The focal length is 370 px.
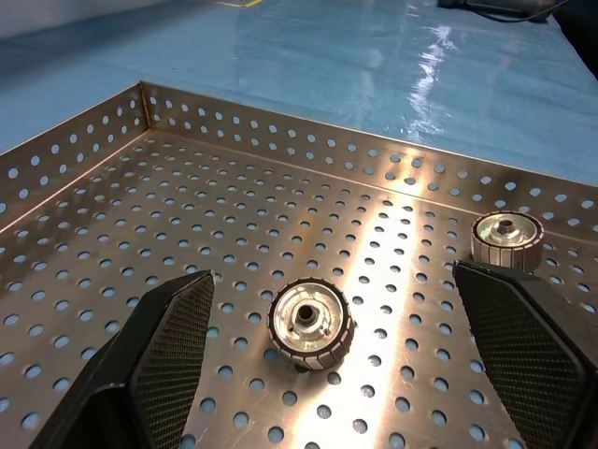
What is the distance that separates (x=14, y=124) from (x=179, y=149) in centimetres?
14.6

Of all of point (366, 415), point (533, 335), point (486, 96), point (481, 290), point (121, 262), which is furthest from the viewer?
point (486, 96)

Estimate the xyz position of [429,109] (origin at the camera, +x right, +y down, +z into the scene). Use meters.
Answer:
(0.127, -0.114, 0.358)

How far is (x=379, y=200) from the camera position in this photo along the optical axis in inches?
9.94

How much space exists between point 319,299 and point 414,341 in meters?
0.06

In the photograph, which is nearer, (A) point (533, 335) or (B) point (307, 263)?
(A) point (533, 335)

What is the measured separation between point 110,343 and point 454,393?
0.477 ft

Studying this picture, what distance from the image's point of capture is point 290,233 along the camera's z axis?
224 mm

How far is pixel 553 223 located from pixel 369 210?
4.64 inches

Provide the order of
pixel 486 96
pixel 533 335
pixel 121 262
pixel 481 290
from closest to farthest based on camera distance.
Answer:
pixel 533 335, pixel 481 290, pixel 121 262, pixel 486 96

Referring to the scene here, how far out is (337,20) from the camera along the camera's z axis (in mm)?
577

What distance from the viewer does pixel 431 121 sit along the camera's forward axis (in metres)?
0.34

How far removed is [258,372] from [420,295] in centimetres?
9.5

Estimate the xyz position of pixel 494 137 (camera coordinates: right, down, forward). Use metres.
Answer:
(0.174, -0.079, 0.324)

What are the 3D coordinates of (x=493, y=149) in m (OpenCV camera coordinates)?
(0.166, -0.066, 0.312)

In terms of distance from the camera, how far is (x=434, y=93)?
388mm

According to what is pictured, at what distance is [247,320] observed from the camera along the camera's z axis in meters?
0.18

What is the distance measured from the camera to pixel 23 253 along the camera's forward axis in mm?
201

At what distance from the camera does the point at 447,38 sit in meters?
0.54

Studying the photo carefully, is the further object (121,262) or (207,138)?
(207,138)

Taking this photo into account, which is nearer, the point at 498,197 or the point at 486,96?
the point at 498,197

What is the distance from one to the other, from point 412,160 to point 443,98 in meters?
0.18

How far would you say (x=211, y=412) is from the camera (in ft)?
0.48
